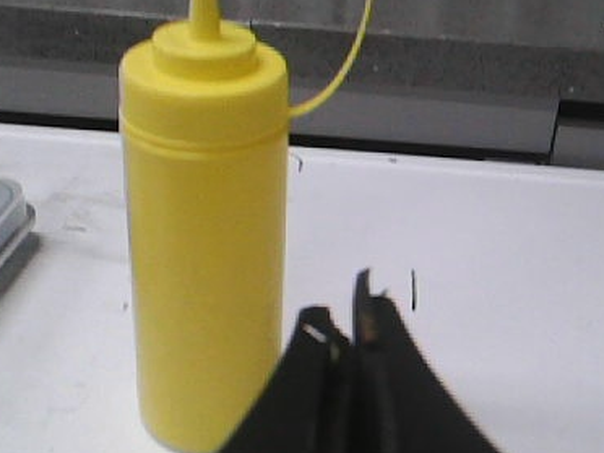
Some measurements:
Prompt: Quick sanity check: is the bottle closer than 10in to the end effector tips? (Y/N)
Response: Y

